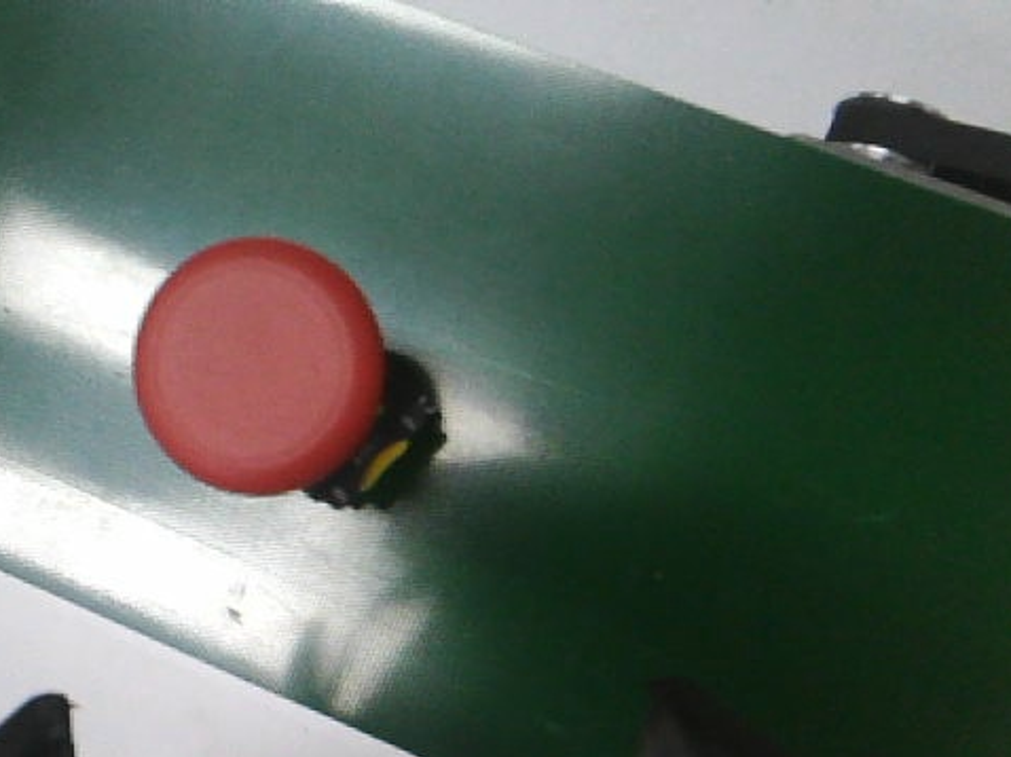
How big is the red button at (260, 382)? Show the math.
Real size ~ 3.5 cm
Edges: (260, 239), (260, 493)
Size in pixels = 493 - 239 = 254 px
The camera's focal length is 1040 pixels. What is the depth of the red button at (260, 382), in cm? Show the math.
Distance = focal length * real size / size in pixels = 1040 * 3.5 / 254 = 14.3 cm
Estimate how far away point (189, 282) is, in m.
0.146
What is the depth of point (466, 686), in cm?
21.9
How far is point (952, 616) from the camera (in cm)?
20.7
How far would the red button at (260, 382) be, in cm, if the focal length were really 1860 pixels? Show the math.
Distance = focal length * real size / size in pixels = 1860 * 3.5 / 254 = 25.6 cm
